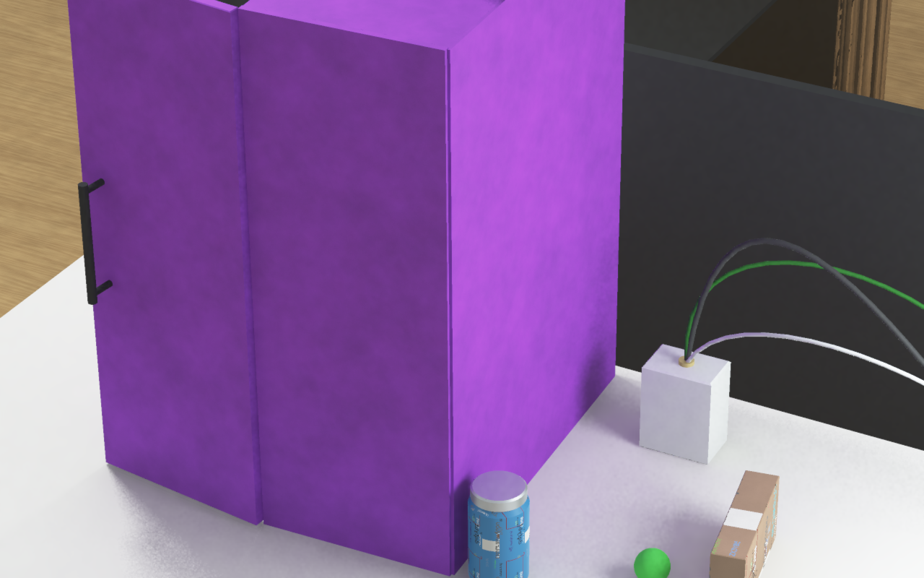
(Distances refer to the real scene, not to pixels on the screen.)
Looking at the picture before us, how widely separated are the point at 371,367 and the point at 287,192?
0.210 m

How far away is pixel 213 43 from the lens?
2872 mm

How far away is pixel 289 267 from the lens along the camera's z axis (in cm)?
297.3

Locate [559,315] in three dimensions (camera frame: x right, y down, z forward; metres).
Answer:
(0.111, 0.030, 3.205)

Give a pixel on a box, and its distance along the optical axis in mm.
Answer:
(747,529), 3009 mm

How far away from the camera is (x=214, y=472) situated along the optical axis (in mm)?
3161

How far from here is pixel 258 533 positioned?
314.9 centimetres

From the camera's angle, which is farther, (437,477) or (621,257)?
(621,257)

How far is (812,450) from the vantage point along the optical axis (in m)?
3.286

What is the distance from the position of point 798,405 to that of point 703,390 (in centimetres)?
48.1

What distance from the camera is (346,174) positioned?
288.2 cm

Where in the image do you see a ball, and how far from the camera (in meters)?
(652,563), 3.039 meters

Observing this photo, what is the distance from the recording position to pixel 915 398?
3.570 meters

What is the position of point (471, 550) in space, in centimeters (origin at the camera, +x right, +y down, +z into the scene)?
(1.0, 28.2, 304.3)

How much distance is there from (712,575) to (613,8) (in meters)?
0.643

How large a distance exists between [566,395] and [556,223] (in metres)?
0.248

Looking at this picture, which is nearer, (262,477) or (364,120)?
(364,120)

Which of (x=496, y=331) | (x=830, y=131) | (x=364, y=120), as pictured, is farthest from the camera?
(x=830, y=131)

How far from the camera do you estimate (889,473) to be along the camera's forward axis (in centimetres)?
324.4
